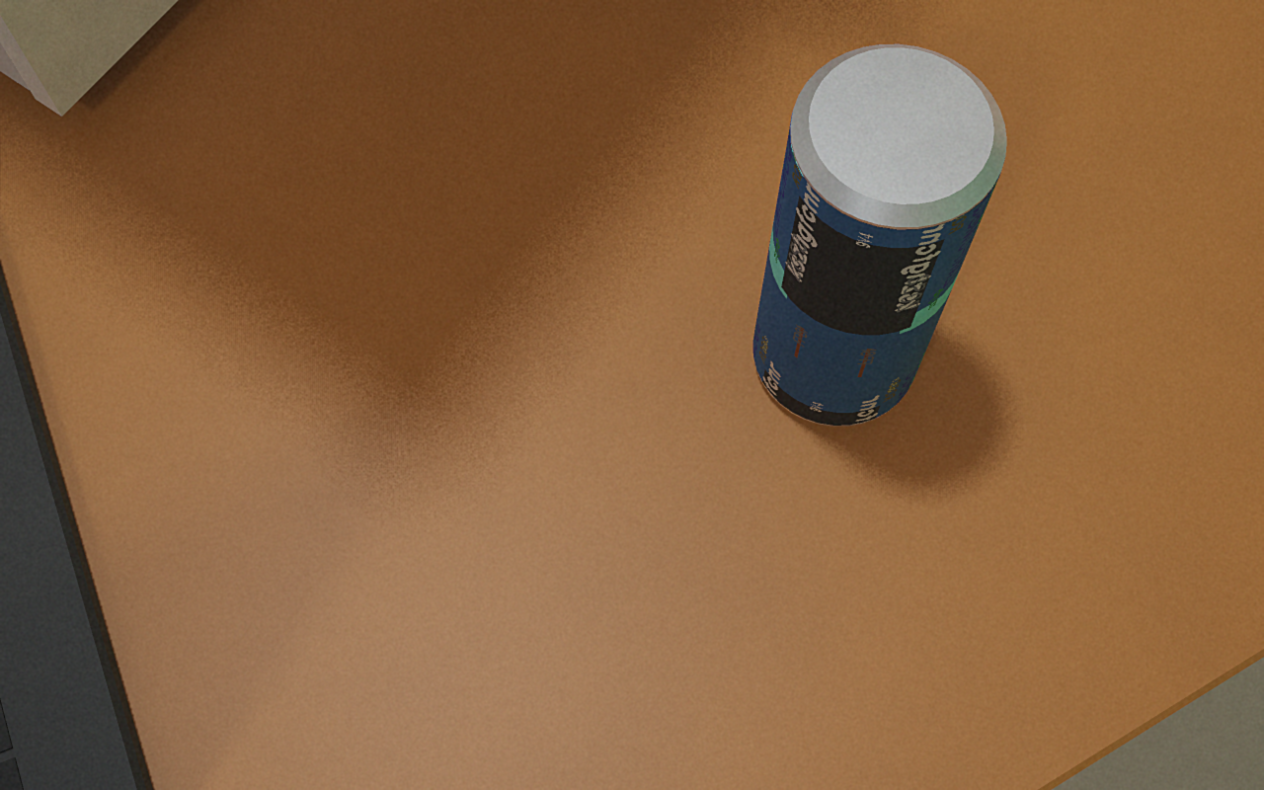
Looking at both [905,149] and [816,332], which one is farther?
[816,332]

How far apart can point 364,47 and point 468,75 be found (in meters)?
0.039

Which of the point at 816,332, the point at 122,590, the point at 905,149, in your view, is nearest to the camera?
the point at 905,149

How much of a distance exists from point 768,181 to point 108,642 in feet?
0.847

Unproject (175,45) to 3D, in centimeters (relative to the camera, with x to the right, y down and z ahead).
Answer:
(-16.2, -12.4, 54.2)

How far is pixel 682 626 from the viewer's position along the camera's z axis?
1.505ft

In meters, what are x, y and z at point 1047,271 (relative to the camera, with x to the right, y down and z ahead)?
(0.138, -0.041, 0.507)

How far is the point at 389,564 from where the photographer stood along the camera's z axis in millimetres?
466

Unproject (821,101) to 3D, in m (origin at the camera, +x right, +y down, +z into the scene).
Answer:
(0.046, -0.072, 0.374)

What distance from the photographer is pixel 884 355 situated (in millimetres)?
432

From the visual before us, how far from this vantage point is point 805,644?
0.457 m

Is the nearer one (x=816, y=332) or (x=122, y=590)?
(x=816, y=332)

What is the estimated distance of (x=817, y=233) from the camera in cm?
38.3

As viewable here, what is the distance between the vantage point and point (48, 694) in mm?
438

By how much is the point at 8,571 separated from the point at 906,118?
29.0 cm

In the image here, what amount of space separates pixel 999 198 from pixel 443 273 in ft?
0.621

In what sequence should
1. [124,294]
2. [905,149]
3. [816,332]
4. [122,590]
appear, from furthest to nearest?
[124,294], [122,590], [816,332], [905,149]

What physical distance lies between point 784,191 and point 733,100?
150mm

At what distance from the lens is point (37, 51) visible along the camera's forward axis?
1.582 feet

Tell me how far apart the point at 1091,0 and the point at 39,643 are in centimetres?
41.4

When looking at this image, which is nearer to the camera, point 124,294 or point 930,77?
point 930,77

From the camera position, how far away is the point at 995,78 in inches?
21.13

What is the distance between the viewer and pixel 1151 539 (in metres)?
0.470
